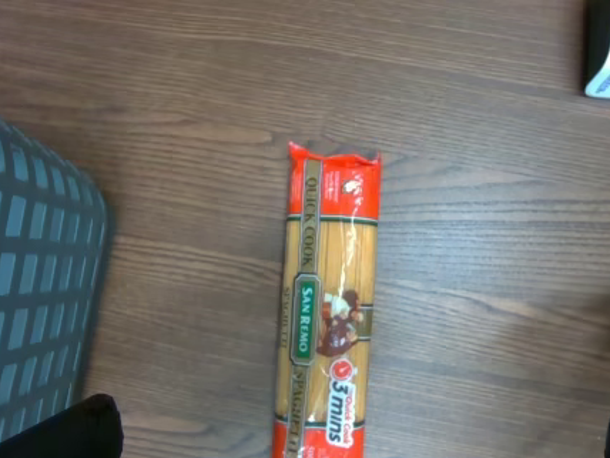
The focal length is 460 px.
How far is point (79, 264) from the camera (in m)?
0.373
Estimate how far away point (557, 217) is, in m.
0.451
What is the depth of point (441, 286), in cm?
44.6
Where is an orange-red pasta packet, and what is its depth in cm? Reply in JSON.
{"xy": [334, 197], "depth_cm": 41.7}
